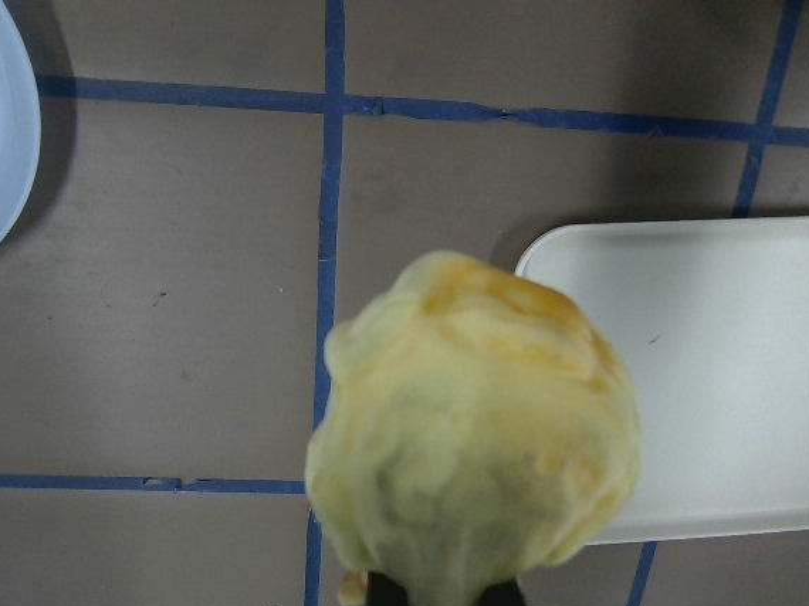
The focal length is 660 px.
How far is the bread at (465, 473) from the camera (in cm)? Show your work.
Actual size ≈ 6.8 cm
Opposite edges: (329, 375), (575, 553)
Apparent size = √((575 − 329)² + (553 − 375)²) = 304 px
Depth = focal length × actual size / apparent size = 660 × 6.8 / 304 = 14.8 cm
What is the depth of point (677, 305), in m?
0.399
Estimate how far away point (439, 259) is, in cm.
15.7
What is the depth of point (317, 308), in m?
0.387
